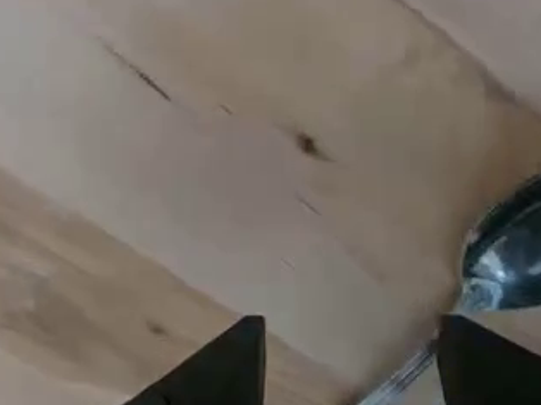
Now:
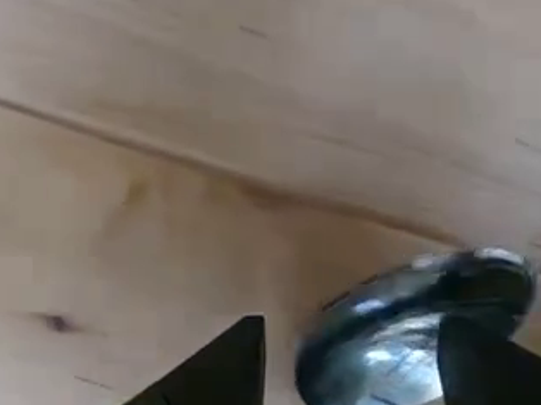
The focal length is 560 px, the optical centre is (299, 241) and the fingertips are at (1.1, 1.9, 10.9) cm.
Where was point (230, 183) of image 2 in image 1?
[477, 72]
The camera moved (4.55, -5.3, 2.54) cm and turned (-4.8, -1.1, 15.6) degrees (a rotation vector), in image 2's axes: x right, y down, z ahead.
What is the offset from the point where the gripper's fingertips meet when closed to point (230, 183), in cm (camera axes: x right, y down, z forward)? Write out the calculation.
Same point in image 1: (477, 72)
Lens distortion: small
Without the rotation = (477, 72) rotated by (4.8, 1.1, -15.6) degrees = (434, -27)
Disparity in y = -27 - 183 = -210 px
Pixels from centre = -27 - 241 = -268 px
Depth = (focal length * move down - pixels from centre * move ahead) / disparity = (560 * (-5.3) - (-268) * 2.54) / (-210) = (-2968 - (-680.72)) / (-210) = -2287.28 / (-210) = 10.9 cm
Right of the camera = (x - centre x) * depth / focal length = (230 - 299) * 10.9 / 560 = -1.3 cm
Down from the camera = (y - centre y) * depth / focal length = (183 - 241) * 10.9 / 560 = -1.1 cm
From the fingertips = (right, down, depth) - fingertips = (-1.3, -1.1, 10.9) - (1.1, 1.9, 10.9) = (-2.4, -3.0, 0.0) cm
If I closed now, would that point be between the fingertips? no
